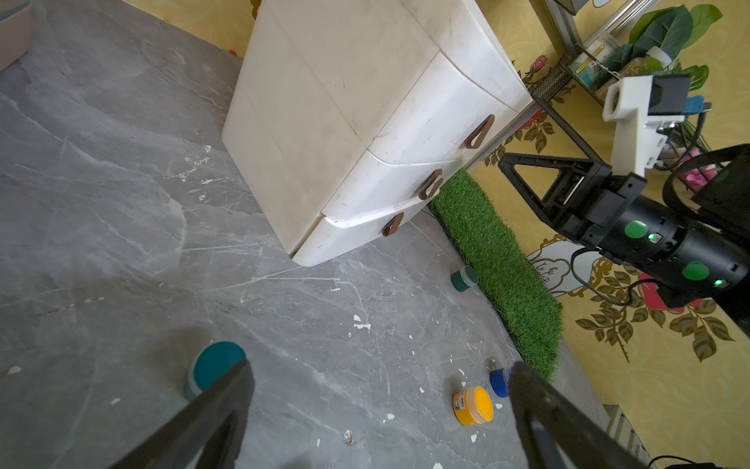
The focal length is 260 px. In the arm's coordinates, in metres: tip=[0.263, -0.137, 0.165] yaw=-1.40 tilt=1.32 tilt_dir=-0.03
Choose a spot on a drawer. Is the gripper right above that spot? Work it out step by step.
Drawer: at (334, 237)
Spot straight below the gripper: (241, 438)
Gap right in the picture ≈ 0.019 m
Gap up in the picture ≈ 0.144 m
Picture right, in the arm's axes = (cos(yaw), sin(yaw)) = (cos(-1.40), sin(-1.40)) = (0.170, -0.985)
Picture up, in the arm's axes = (-sin(yaw), cos(yaw)) = (0.985, 0.170)
Move = gap right × picture right + gap up × picture up = 0.019 × (0.170, -0.985) + 0.144 × (0.985, 0.170) = (0.145, 0.006) m
Target = tip + move = (0.263, -0.137) + (0.145, 0.006) = (0.408, -0.131) m
Distance to move = √(0.145² + 0.006²) = 0.145 m
Lined up (within 0.02 m)? 0.145 ≥ 0.02, so no
